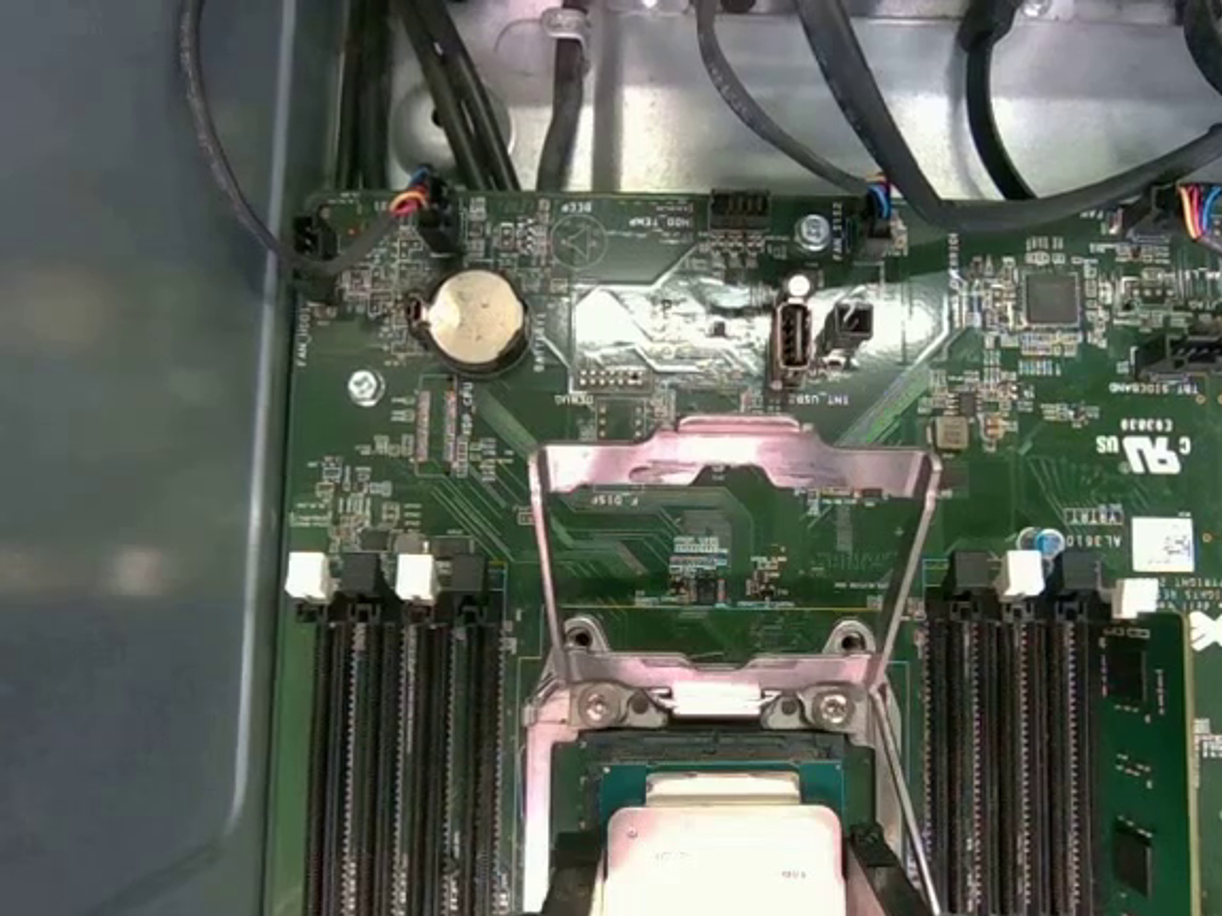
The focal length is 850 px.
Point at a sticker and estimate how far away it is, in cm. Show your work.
Location: (1163, 540)
Edges: (1133, 545), (1193, 545)
Apparent size = 1193 - 1133 = 60 px
Real size ≈ 1.3 cm
Depth = focal length · real size / apparent size = 850 · 1.3 / 60 = 18.4 cm
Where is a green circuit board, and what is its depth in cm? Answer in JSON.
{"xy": [1008, 355], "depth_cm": 18.0}
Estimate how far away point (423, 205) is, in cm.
16.3
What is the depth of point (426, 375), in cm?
17.8
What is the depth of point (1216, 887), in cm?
17.1
